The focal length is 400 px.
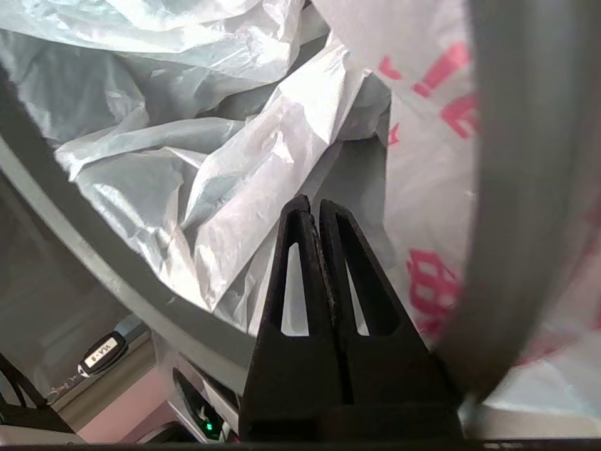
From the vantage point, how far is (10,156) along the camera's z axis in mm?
206

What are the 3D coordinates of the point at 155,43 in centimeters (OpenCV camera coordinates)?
(-6.9, -8.7, 18.9)

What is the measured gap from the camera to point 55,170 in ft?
0.715

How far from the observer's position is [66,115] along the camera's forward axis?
0.711ft

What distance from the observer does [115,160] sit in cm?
21.8

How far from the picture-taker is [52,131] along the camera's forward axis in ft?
0.709

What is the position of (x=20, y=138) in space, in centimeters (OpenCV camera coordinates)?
(-14.9, -4.6, 20.8)

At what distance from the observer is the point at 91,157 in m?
0.218

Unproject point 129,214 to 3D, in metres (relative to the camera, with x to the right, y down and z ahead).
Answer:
(-0.094, -0.006, 0.217)

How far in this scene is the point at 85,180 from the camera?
0.219 metres

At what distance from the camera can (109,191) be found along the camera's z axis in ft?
0.716

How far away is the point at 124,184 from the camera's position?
21.7 centimetres
